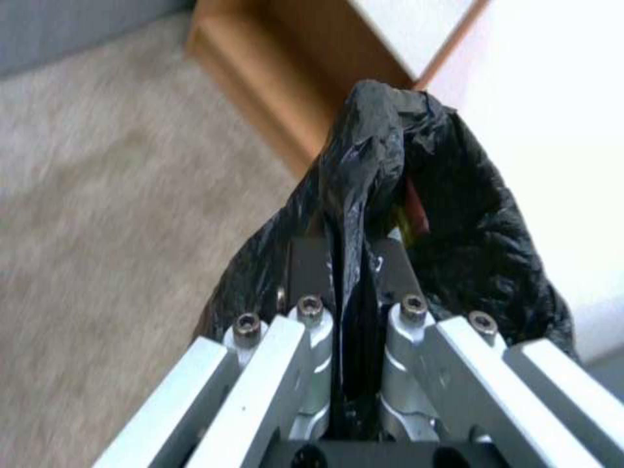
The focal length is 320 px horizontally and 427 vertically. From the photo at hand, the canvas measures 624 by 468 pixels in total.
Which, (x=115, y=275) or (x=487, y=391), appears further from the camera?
(x=115, y=275)

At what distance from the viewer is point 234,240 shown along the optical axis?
499 millimetres

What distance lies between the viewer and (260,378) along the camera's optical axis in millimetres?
70

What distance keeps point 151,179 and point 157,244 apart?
0.09m

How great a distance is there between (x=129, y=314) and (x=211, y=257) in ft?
0.41

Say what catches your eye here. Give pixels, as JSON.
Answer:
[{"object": "black bag", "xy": [468, 253]}]

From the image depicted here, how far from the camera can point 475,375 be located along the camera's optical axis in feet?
0.22

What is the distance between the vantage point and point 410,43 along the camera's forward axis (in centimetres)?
49.0

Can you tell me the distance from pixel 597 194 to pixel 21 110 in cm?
106.4

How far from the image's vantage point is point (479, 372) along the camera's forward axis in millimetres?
68

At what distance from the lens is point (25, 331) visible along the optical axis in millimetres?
301

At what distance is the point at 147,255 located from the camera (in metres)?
0.41

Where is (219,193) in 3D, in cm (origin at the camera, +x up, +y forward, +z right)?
(4.9, 52.3, -15.1)

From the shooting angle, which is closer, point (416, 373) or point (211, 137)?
point (416, 373)

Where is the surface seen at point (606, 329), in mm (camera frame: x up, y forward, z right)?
(-191, 833, 787)

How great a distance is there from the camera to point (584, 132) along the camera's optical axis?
674 mm

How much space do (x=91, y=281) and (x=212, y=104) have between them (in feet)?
1.16

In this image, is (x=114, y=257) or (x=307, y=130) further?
(x=307, y=130)
